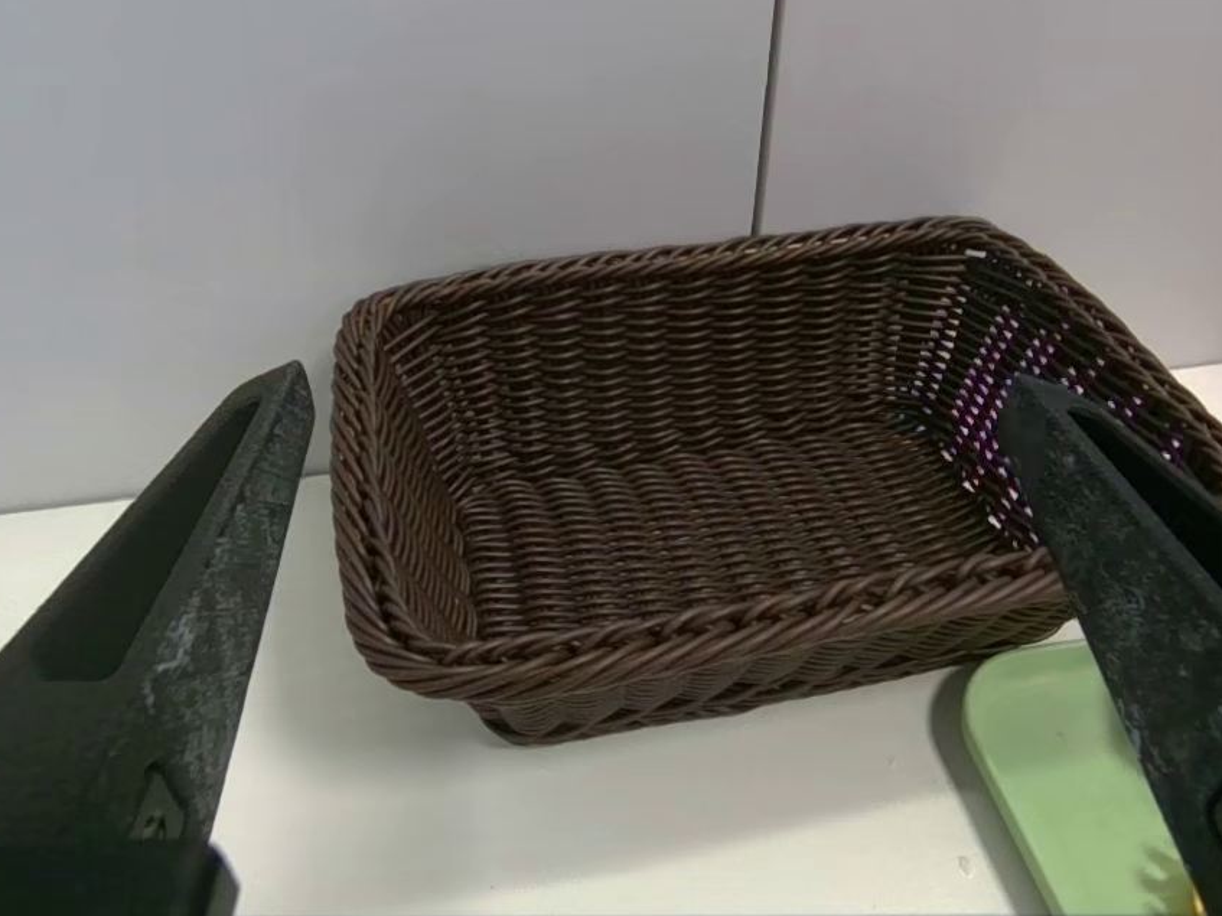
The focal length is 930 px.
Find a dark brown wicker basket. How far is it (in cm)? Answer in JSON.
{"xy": [758, 479], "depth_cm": 43.0}
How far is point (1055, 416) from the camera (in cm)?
10.5
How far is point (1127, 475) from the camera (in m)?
0.097
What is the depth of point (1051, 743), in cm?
33.2
